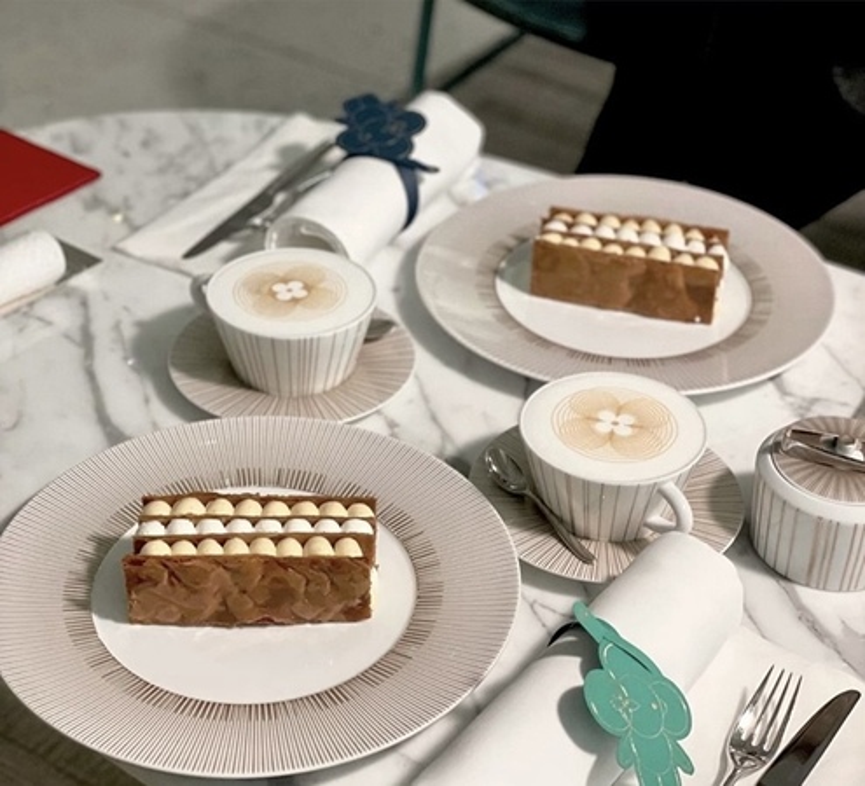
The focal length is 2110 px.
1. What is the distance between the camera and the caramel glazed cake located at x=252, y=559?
Around 107.9cm
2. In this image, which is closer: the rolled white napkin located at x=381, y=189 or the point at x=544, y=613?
The point at x=544, y=613
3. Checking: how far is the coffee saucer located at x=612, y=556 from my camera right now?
Around 114.7cm
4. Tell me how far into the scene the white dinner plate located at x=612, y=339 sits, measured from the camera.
Around 131.7cm
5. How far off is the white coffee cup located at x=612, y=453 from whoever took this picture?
Around 113.9cm
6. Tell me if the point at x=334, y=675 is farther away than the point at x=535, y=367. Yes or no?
No
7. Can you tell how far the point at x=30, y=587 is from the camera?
Around 109.3cm
